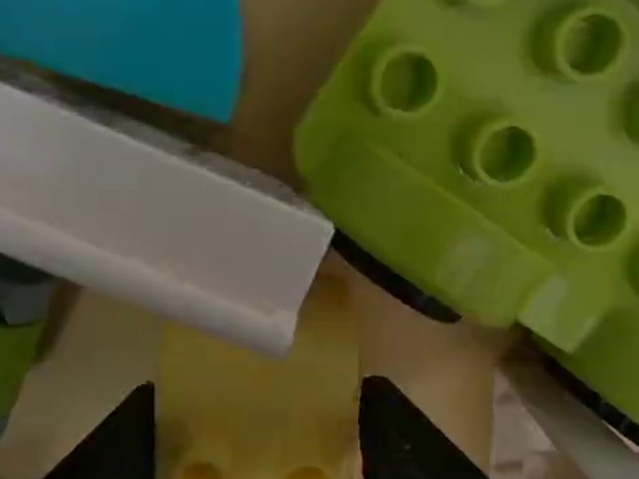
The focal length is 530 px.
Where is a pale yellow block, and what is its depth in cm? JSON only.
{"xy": [257, 448], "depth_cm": 8.0}
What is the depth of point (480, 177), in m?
0.066
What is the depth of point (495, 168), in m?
0.070
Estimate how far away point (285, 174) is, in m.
0.092
